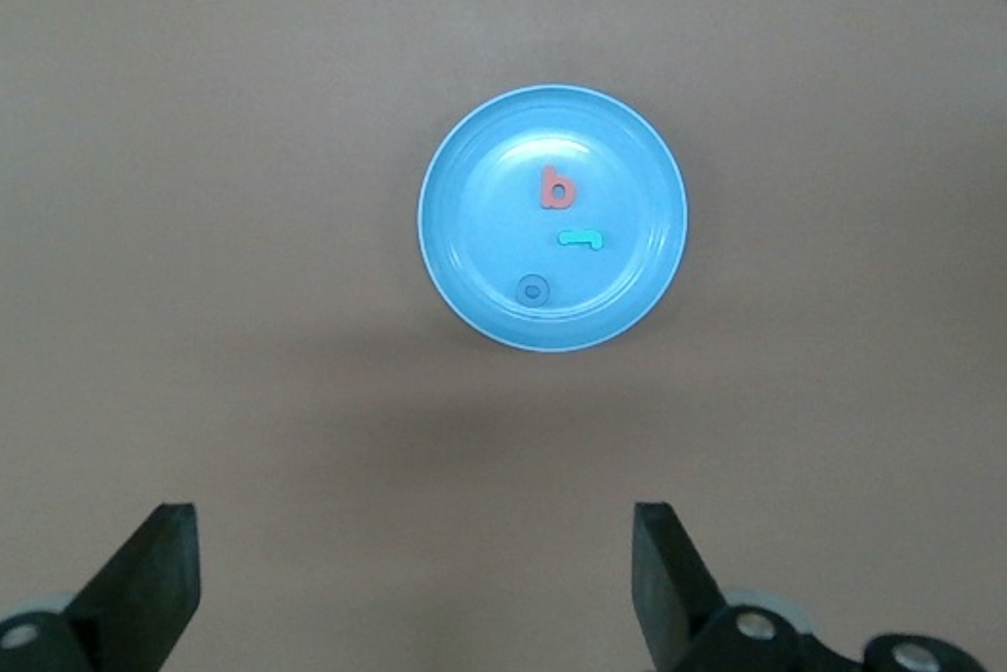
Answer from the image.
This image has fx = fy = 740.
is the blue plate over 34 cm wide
No
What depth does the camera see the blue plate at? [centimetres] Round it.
~56 cm
